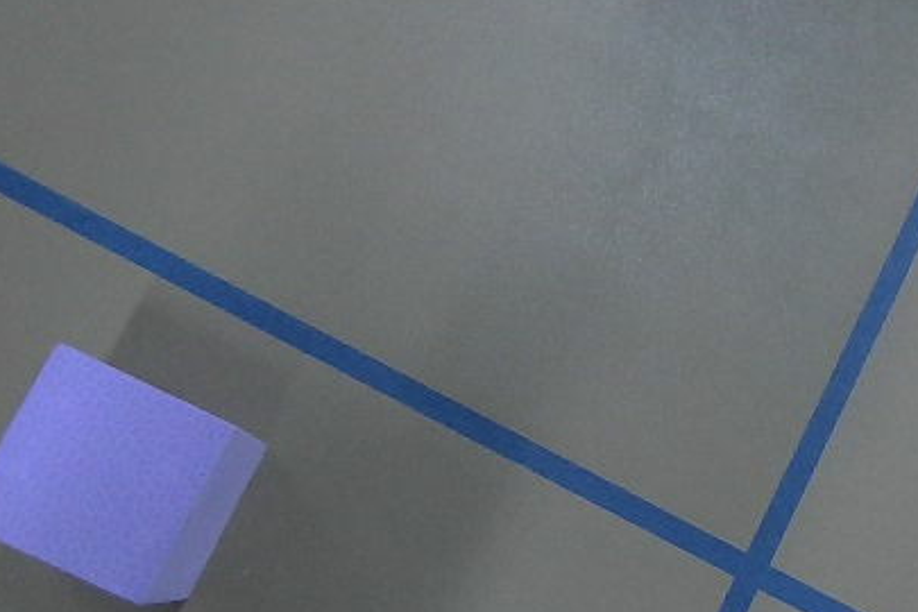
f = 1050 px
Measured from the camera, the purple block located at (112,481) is 32 cm away.
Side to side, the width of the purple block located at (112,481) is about 7 cm.
